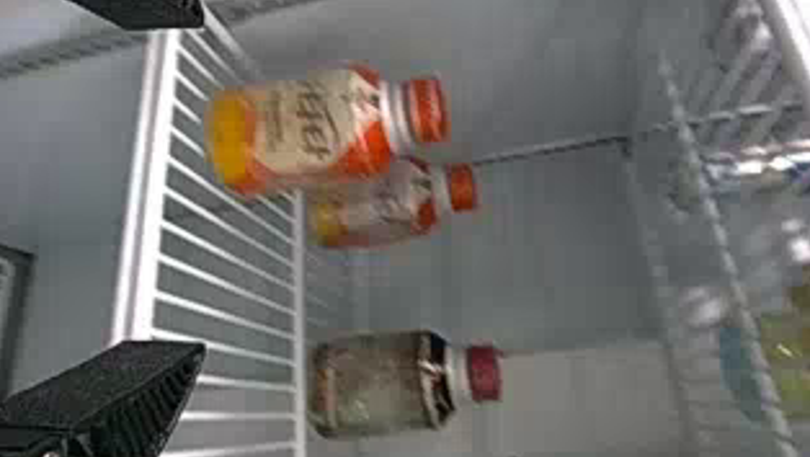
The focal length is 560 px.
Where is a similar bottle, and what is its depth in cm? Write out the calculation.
Pixel: (390, 210)
Endpoints: (316, 233), (473, 174)
Apparent span = sqrt((473 - 316)^2 + (233 - 174)^2) = 168 px
Actual span: about 12.7 cm
Distance = focal length * actual span / apparent span = 560 * 12.7 / 168 = 42.3 cm
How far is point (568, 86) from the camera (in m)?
0.457
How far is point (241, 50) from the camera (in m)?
0.365
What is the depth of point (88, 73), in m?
0.386
